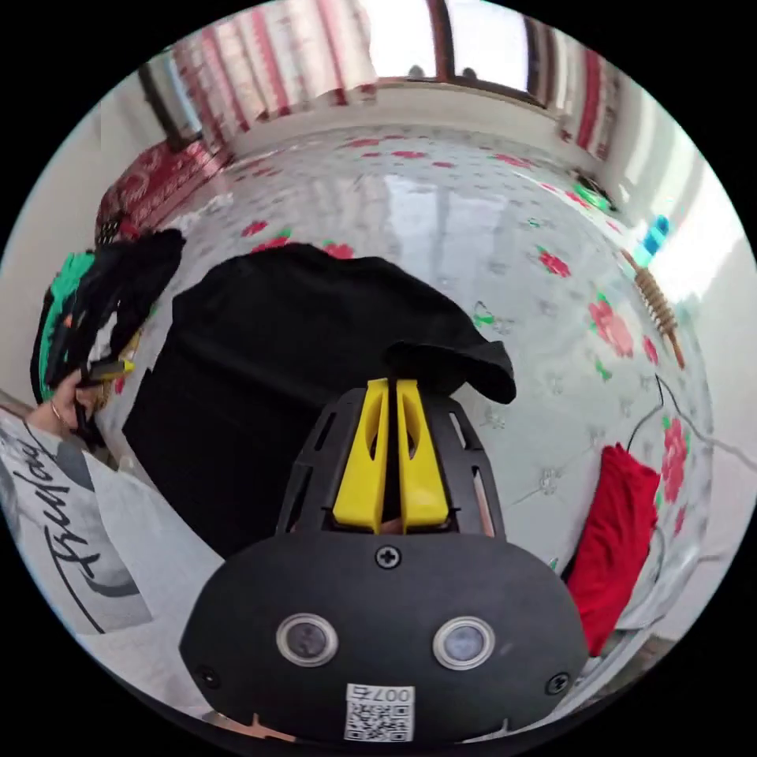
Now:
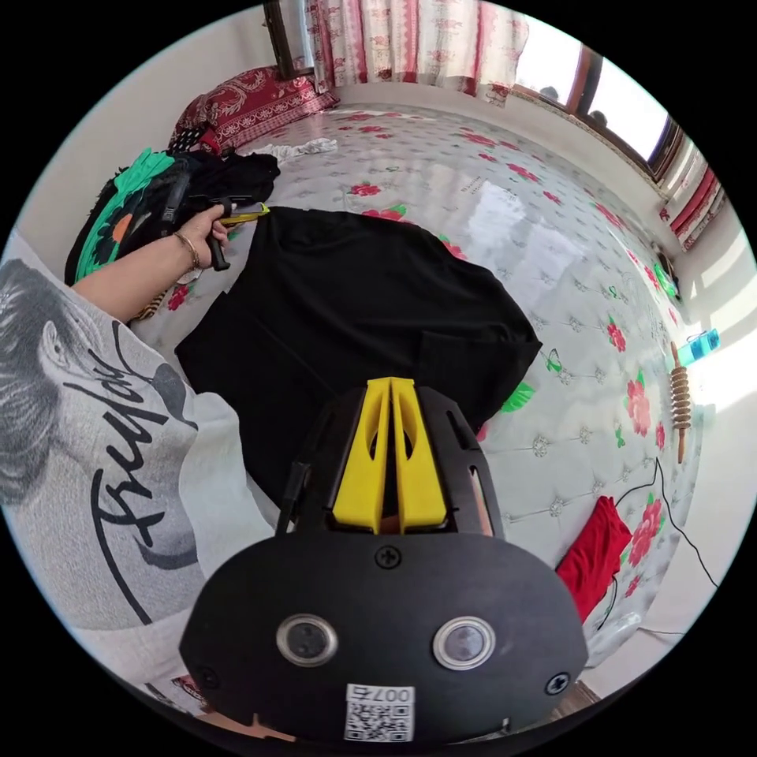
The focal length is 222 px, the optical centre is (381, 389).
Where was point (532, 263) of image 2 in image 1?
[432, 229]
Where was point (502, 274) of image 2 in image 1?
[398, 251]
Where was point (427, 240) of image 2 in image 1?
[312, 250]
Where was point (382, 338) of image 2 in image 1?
[280, 361]
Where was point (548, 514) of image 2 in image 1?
[541, 494]
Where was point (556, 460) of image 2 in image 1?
[526, 426]
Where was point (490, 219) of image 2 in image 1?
[379, 207]
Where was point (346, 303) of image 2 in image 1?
[243, 339]
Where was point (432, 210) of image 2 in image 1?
[318, 221]
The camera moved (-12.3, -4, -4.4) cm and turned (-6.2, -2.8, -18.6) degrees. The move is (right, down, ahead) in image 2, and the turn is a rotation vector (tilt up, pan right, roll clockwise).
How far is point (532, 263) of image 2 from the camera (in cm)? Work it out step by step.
In image 1: (432, 229)
Lens distortion: too large to triangulate
Depth ≈ 43.1 cm
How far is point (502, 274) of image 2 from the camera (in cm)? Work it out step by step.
In image 1: (398, 251)
Lens distortion: too large to triangulate
Depth ≈ 42.1 cm
